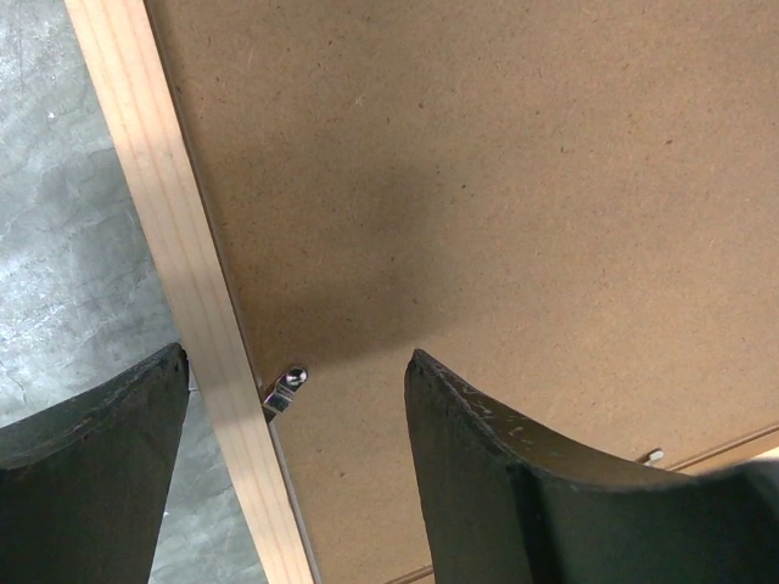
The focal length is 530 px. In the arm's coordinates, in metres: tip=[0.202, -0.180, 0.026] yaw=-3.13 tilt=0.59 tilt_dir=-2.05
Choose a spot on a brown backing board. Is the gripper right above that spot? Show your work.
Brown backing board: at (517, 181)
Spot straight below the gripper: (285, 338)
Error right in the picture ≈ 0.072 m
Error up in the picture ≈ 0.046 m
Picture right, in the arm's axes = (cos(yaw), sin(yaw)) = (cos(-3.13), sin(-3.13)) = (-1.000, -0.012)
Picture up, in the arm's axes = (-sin(yaw), cos(yaw)) = (0.012, -1.000)
Move = error right * picture right + error up * picture up = 0.072 * (-1.000, -0.012) + 0.046 * (0.012, -1.000) = (-0.071, -0.047) m
Target = tip + move = (0.202, -0.180) + (-0.071, -0.047) = (0.131, -0.227) m
Distance to move = sqrt((-0.071)^2 + (-0.047)^2) = 0.085 m
Lined up (within 0.02 m)? 0.085 >= 0.02, so no
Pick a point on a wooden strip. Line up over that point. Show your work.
Wooden strip: at (112, 23)
Spot straight below the gripper: (285, 338)
Error right in the picture ≈ -0.040 m
Error up in the picture ≈ 0.083 m
Picture right, in the arm's axes = (cos(yaw), sin(yaw)) = (cos(-3.13), sin(-3.13)) = (-1.000, -0.012)
Picture up, in the arm's axes = (-sin(yaw), cos(yaw)) = (0.012, -1.000)
Move = error right * picture right + error up * picture up = -0.040 * (-1.000, -0.012) + 0.083 * (0.012, -1.000) = (0.041, -0.083) m
Target = tip + move = (0.202, -0.180) + (0.041, -0.083) = (0.243, -0.263) m
Distance to move = sqrt(0.041^2 + (-0.083)^2) = 0.093 m
Lined up before the move (within 0.02 m)? 0.093 >= 0.02, so no
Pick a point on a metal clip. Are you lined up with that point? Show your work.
Metal clip: at (291, 380)
Spot straight below the gripper: (285, 338)
Error right in the picture ≈ 0.001 m
Error up in the picture ≈ -0.014 m
Picture right, in the arm's axes = (cos(yaw), sin(yaw)) = (cos(-3.13), sin(-3.13)) = (-1.000, -0.012)
Picture up, in the arm's axes = (-sin(yaw), cos(yaw)) = (0.012, -1.000)
Move = error right * picture right + error up * picture up = 0.001 * (-1.000, -0.012) + (-0.014) * (0.012, -1.000) = (-0.001, 0.014) m
Target = tip + move = (0.202, -0.180) + (-0.001, 0.014) = (0.201, -0.166) m
Distance to move = sqrt((-0.001)^2 + 0.014^2) = 0.014 m
Lined up (within 0.02 m)? 0.014 < 0.02, so yes
